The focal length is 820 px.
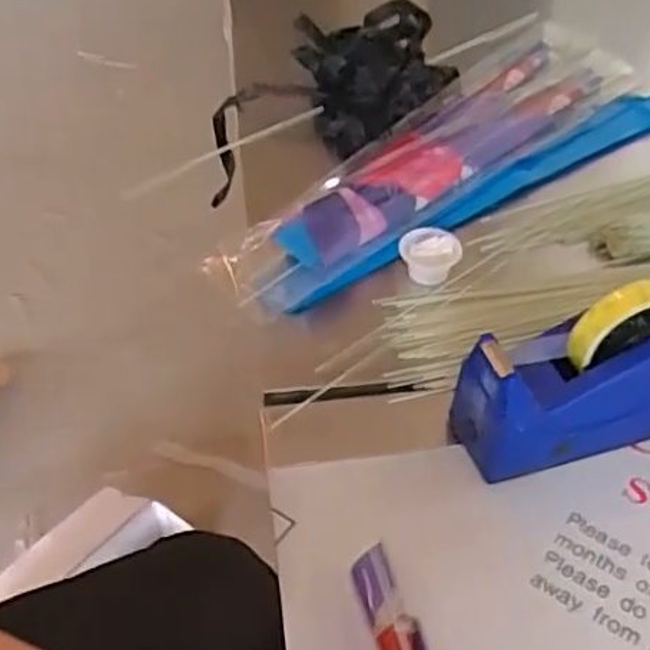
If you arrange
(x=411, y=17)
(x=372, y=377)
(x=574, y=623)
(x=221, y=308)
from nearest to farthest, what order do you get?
(x=574, y=623) → (x=372, y=377) → (x=411, y=17) → (x=221, y=308)

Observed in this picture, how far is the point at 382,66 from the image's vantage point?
2.940ft

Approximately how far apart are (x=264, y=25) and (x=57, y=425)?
0.67 metres

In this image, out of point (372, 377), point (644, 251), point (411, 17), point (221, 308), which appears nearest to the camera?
point (372, 377)

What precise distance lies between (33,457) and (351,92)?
2.101 feet

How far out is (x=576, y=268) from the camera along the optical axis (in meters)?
0.74

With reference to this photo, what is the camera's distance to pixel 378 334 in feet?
2.22

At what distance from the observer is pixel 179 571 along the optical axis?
1.649 feet

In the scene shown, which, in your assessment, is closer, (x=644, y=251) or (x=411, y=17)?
(x=644, y=251)

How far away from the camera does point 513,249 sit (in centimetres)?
75.3

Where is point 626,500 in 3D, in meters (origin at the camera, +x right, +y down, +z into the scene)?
(0.212, 0.123, 0.564)

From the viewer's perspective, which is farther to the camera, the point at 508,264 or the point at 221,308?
the point at 221,308

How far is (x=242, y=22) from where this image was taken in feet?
4.12

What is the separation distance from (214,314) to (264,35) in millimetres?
438

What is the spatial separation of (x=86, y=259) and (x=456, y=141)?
0.73m

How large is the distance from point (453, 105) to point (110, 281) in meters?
0.68

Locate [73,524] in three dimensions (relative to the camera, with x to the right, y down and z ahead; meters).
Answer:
(-0.300, 0.239, 0.984)

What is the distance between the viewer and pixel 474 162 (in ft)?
2.70

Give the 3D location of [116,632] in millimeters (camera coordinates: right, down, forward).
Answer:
(-121, 179, 476)

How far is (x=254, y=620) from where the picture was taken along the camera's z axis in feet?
1.62

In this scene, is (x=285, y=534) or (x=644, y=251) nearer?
(x=285, y=534)

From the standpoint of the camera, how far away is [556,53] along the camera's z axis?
3.296 feet

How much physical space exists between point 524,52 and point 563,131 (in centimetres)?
16.4
